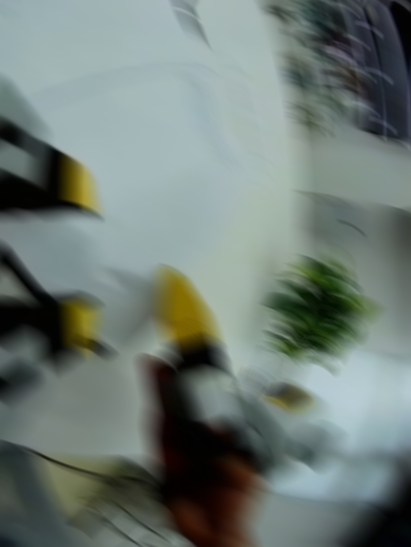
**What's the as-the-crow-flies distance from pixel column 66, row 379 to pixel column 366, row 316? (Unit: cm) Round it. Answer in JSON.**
{"result_cm": 278}

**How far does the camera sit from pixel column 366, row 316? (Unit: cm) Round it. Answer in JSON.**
{"result_cm": 206}

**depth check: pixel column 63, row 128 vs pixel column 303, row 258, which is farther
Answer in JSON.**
{"result": "pixel column 303, row 258"}

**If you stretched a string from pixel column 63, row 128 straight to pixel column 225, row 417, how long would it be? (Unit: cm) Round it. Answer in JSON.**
{"result_cm": 21}

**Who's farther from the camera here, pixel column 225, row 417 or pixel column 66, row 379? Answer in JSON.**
{"result": "pixel column 66, row 379"}

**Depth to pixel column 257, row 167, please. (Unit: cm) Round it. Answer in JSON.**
{"result_cm": 41}

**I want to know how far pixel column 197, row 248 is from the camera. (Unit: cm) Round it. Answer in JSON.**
{"result_cm": 29}

